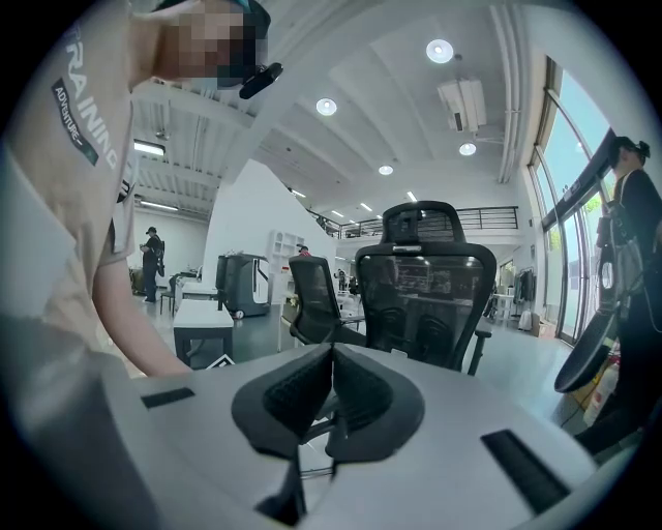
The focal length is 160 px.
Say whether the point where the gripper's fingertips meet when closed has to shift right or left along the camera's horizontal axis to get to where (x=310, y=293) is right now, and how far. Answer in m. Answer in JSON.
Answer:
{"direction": "left", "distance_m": 0.144}

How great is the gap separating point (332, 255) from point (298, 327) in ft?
14.680

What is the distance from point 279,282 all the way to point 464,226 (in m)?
6.006

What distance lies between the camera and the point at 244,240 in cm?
323.2

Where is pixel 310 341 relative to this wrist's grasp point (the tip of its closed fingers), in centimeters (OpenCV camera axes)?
(-14.1, 42.8, 82.8)

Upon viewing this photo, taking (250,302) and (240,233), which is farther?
(240,233)

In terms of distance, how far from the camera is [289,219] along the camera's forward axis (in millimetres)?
4202

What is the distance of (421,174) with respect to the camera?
5.171 m

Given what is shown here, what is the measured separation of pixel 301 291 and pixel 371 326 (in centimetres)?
61.3

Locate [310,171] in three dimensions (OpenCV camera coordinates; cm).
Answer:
(-104.1, -427.5, 634.7)

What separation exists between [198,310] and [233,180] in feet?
7.725

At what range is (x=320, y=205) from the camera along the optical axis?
7493 millimetres

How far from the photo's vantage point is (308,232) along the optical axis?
4673 mm

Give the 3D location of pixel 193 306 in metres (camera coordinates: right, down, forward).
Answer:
(-1.176, 0.344, 1.025)

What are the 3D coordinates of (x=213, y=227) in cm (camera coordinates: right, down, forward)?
(-213.8, -69.1, 232.2)

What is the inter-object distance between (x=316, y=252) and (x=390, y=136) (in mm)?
4826

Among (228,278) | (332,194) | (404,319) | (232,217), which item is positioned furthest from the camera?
(332,194)

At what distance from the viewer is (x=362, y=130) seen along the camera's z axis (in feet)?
14.340

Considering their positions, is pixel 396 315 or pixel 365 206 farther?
pixel 365 206

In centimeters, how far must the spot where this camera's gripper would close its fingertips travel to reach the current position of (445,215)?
53.3

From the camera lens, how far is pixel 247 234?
328.6 cm

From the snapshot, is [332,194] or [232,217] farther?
[332,194]

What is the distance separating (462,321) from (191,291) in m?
2.486

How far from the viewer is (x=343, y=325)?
89.2 centimetres

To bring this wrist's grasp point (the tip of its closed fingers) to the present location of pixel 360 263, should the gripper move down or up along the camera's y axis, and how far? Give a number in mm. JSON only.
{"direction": "up", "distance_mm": 64}

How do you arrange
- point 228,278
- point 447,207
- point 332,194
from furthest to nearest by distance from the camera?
point 332,194
point 228,278
point 447,207

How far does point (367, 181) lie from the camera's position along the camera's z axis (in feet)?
22.403
